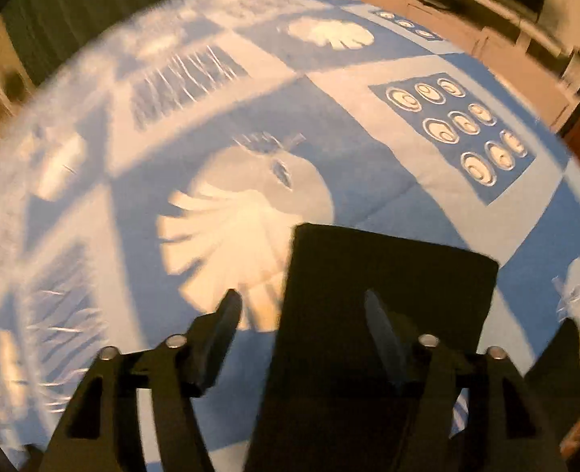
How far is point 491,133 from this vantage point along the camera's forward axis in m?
0.18

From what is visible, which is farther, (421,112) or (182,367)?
(421,112)

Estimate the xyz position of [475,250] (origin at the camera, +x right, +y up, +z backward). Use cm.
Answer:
(13.3, -1.2, -14.3)

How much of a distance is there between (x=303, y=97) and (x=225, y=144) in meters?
0.09

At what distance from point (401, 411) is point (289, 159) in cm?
18.9

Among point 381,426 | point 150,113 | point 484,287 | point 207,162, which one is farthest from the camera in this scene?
point 150,113

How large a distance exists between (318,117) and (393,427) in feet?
0.78

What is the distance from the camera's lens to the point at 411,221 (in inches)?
6.13

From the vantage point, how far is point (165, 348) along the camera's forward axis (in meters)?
0.07

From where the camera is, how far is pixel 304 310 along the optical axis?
13.9 cm

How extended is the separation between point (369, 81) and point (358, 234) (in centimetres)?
17.9

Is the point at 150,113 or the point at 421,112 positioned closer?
the point at 421,112

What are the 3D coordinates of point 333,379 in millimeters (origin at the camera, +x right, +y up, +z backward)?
(23, -81, -122)

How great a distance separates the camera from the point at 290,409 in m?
0.12

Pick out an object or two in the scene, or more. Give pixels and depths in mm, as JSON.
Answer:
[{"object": "pants", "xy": [384, 275], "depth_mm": 139}]

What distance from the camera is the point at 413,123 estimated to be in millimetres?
188

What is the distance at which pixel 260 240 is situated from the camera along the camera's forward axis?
0.529 ft

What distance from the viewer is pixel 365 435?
10.5 centimetres
